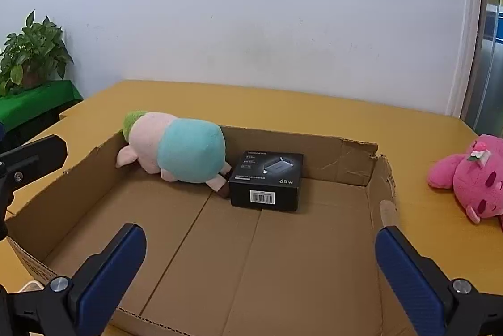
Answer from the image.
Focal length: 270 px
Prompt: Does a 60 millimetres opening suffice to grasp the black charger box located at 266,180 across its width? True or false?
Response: false

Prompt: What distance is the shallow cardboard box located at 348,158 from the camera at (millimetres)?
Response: 442 millimetres

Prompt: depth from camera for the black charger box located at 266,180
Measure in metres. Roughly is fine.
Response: 0.38 metres

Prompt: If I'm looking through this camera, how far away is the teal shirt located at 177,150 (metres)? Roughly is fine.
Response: 0.39 metres

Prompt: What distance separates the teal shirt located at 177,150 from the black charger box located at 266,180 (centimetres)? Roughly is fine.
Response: 14 centimetres

